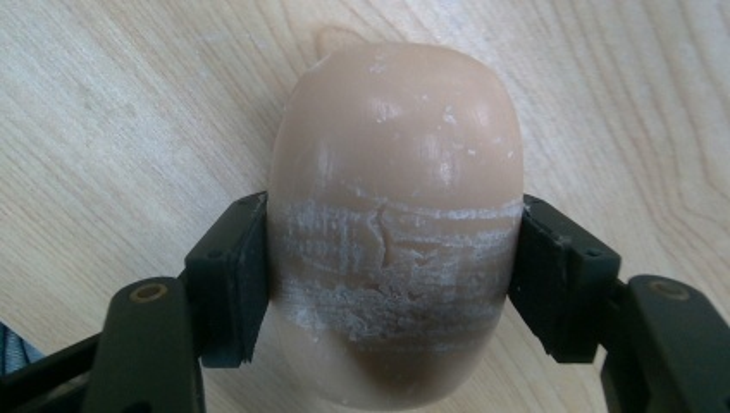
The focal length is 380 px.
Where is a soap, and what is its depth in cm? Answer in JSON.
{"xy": [393, 209], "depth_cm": 6.7}
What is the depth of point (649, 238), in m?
0.110
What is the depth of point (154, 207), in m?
0.104
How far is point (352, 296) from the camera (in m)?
0.074
